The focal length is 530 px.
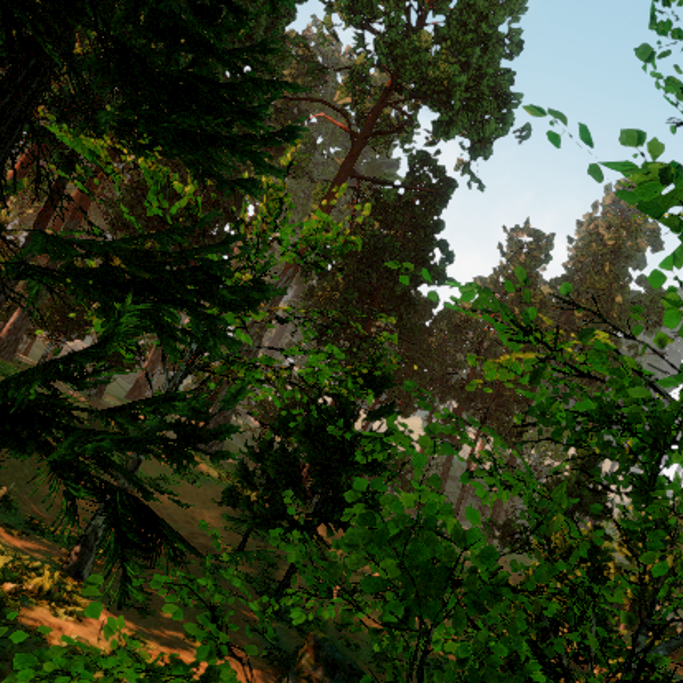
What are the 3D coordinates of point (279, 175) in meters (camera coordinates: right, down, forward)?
(-0.78, -2.20, 7.24)

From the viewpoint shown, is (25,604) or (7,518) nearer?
(25,604)

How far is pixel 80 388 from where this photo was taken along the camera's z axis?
4483 millimetres

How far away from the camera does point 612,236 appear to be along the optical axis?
62.2m

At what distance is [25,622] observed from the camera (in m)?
9.92

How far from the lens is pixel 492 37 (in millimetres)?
35646

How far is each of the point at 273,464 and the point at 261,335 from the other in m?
20.0

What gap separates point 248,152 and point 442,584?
6.09 meters

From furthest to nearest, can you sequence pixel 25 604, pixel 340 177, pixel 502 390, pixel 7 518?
pixel 502 390, pixel 340 177, pixel 7 518, pixel 25 604

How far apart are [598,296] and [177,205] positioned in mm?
57240

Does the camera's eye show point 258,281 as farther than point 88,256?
Yes

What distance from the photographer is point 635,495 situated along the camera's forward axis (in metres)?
5.72

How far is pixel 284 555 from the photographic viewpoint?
24.0 metres

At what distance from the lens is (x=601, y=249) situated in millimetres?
61347

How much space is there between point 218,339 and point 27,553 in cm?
1032

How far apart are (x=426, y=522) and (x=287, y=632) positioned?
49.1 feet

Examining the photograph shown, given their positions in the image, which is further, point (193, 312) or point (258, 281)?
point (258, 281)

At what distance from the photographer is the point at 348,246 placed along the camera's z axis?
1457 cm

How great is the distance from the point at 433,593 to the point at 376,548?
0.40m

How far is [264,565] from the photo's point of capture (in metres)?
21.3

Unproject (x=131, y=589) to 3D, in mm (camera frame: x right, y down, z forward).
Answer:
(-1615, 1947, 4222)

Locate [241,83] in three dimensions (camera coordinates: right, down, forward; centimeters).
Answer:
(-144, -385, 821)

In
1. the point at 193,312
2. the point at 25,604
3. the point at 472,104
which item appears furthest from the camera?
the point at 472,104
